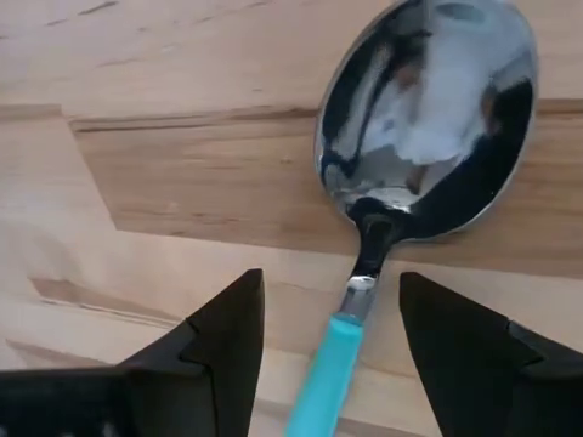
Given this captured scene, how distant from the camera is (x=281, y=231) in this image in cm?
10.5

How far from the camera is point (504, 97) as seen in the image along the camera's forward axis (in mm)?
70

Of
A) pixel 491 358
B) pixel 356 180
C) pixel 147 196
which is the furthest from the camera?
pixel 147 196

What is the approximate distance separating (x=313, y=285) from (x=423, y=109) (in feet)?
0.188

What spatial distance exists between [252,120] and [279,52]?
0.052 ft

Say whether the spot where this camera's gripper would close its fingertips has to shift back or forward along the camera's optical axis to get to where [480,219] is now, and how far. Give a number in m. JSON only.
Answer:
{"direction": "back", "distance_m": 0.022}

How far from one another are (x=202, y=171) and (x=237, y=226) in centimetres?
1.7

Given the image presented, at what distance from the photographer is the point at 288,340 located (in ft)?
0.422

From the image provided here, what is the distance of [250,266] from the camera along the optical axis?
0.116m

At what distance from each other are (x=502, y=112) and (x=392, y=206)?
0.095ft

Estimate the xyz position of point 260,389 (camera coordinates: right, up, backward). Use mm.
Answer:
(-12, -67, -154)

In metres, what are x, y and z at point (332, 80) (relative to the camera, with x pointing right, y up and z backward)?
(0.008, 0.028, -0.078)

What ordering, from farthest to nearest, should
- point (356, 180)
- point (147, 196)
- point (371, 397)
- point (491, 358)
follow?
point (371, 397)
point (147, 196)
point (356, 180)
point (491, 358)

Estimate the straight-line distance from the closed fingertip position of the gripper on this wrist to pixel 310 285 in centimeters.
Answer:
1.0

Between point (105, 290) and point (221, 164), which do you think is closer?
point (221, 164)

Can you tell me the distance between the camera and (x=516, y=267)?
90 mm

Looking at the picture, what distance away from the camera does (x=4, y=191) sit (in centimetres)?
13.1

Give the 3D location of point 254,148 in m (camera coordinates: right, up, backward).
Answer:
(-0.008, 0.016, -0.091)

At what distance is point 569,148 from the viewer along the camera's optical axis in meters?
0.073

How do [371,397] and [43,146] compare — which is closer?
[43,146]

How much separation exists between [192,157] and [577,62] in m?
0.081

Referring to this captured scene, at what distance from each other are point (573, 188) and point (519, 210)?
0.011 meters

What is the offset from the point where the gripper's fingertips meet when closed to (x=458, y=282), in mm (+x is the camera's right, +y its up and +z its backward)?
(27, 2, 11)

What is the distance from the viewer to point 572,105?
0.226 feet

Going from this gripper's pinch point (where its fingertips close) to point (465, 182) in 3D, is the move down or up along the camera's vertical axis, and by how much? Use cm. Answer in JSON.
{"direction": "up", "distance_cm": 2.6}

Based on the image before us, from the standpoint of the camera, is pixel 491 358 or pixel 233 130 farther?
pixel 233 130

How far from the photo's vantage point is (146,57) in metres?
0.086
